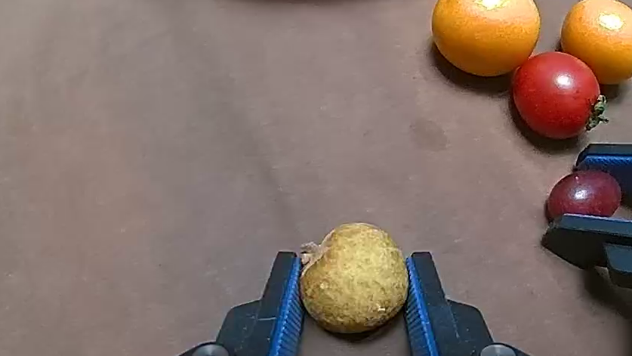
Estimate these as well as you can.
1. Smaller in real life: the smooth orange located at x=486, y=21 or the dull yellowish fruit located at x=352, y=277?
The dull yellowish fruit.
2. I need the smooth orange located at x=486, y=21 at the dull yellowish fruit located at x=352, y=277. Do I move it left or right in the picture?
Left.
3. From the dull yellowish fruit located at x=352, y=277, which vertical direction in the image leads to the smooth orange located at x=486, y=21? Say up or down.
Up.
